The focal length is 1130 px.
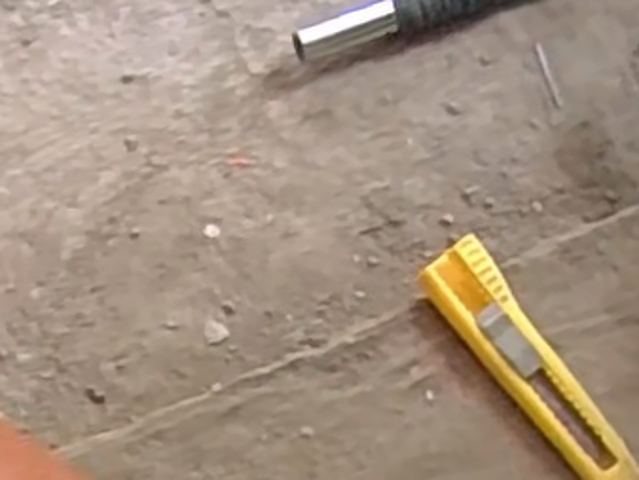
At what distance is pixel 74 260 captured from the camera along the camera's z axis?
1.874 feet

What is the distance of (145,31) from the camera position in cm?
61.2

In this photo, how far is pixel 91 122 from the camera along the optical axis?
59.5cm

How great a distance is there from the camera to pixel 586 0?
660 millimetres

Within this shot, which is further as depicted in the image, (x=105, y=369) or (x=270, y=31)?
(x=270, y=31)

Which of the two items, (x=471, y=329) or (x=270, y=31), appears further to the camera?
(x=270, y=31)

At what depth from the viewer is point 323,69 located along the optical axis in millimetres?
630

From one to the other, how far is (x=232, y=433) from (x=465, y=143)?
0.698 ft

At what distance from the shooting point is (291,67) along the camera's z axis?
62.4 centimetres

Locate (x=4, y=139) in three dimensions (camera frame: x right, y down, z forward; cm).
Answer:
(-16.6, -5.3, 58.4)

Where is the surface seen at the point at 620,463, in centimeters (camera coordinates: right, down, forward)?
(13.7, 10.2, 53.8)

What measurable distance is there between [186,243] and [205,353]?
0.060m

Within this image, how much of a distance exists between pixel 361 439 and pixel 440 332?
6.4 cm

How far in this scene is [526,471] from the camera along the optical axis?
54.0cm

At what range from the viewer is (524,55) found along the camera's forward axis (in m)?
0.639

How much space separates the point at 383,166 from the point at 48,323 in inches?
7.74

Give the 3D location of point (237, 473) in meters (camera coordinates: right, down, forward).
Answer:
(-0.037, 0.107, 0.519)

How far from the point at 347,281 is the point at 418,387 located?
7.4 centimetres

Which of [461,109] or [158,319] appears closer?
[158,319]

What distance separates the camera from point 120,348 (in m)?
0.559

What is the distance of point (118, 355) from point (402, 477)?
0.150 m
